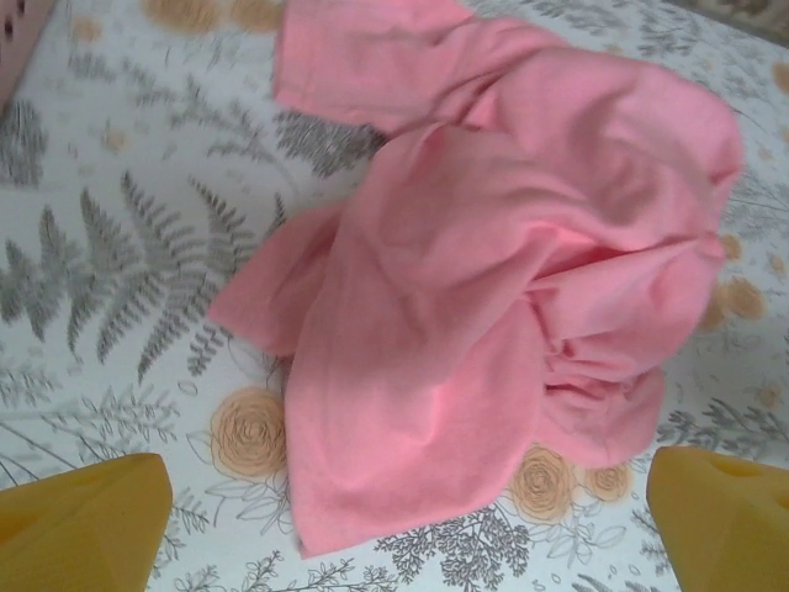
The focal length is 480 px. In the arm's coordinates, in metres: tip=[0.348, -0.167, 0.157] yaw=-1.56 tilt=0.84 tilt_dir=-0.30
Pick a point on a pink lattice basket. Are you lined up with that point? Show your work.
Pink lattice basket: at (26, 25)
Where the gripper would land if it went straight down: (315, 469)
Offset right in the picture: about -0.146 m
Offset up in the picture: about 0.200 m
Picture right, in the arm's axes = (cos(yaw), sin(yaw)) = (cos(-1.56), sin(-1.56)) = (0.011, -1.000)
Picture up, in the arm's axes = (-sin(yaw), cos(yaw)) = (1.000, 0.011)
Move = offset right * picture right + offset up * picture up = -0.146 * (0.011, -1.000) + 0.200 * (1.000, 0.011) = (0.198, 0.148) m
New position = tip + move = (0.348, -0.167) + (0.198, 0.148) = (0.546, -0.019) m
Distance to move = sqrt(0.198^2 + 0.148^2) = 0.247 m
Lined up (within 0.02 m)? 0.247 >= 0.02, so no
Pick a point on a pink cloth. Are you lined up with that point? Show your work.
Pink cloth: at (494, 299)
Where the gripper would land if it went straight down: (315, 469)
Offset right in the picture: about 0.065 m
Offset up in the picture: about 0.066 m
Picture right, in the arm's axes = (cos(yaw), sin(yaw)) = (cos(-1.56), sin(-1.56)) = (0.011, -1.000)
Picture up, in the arm's axes = (-sin(yaw), cos(yaw)) = (1.000, 0.011)
Move = offset right * picture right + offset up * picture up = 0.065 * (0.011, -1.000) + 0.066 * (1.000, 0.011) = (0.067, -0.064) m
New position = tip + move = (0.348, -0.167) + (0.067, -0.064) = (0.415, -0.231) m
Distance to move = sqrt(0.067^2 + (-0.064)^2) = 0.093 m
Lined up (within 0.02 m)? 0.093 >= 0.02, so no
